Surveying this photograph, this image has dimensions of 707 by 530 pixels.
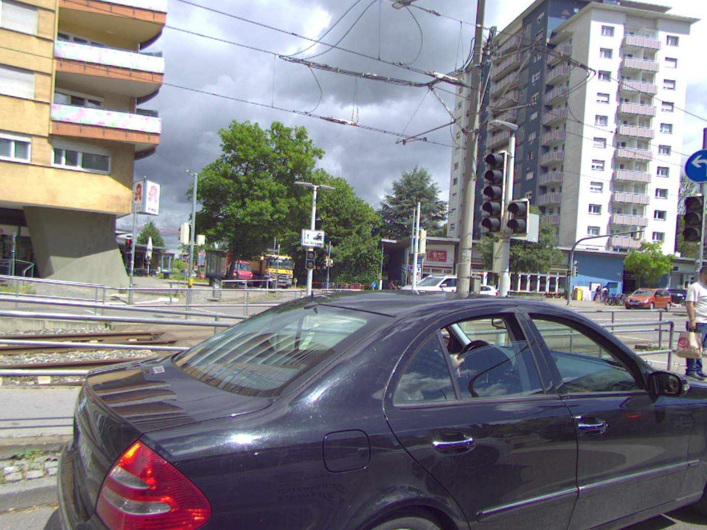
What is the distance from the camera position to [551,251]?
171ft

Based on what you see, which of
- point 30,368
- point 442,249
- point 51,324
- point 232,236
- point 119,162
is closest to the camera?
point 30,368

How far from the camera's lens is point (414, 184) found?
81.2m

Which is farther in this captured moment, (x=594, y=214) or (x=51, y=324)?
(x=594, y=214)

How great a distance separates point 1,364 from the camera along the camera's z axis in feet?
23.2

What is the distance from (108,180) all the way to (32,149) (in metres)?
3.36

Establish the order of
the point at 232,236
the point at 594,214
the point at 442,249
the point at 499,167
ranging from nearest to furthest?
the point at 499,167, the point at 232,236, the point at 442,249, the point at 594,214

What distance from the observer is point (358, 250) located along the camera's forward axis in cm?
6069

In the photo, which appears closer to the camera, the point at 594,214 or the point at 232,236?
the point at 232,236

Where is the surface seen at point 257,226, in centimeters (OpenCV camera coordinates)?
(-582, -222, 3005)

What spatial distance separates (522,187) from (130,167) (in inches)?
2531

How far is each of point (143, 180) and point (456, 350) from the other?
2230 centimetres

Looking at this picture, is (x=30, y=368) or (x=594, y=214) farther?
(x=594, y=214)

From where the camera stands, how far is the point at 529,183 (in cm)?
7504

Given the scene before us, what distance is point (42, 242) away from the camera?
23.0 m

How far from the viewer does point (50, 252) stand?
23.1 m

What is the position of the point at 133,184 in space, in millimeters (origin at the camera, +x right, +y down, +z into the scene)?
(-10745, -3777, 23706)

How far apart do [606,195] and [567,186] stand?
4.91 metres

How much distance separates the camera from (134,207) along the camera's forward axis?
20594mm

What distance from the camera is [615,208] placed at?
70373 millimetres

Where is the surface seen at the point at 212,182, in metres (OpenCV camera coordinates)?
(-8.51, -4.76, 29.66)

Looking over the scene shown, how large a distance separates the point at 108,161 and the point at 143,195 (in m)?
2.43

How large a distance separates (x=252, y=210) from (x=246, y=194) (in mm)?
1835
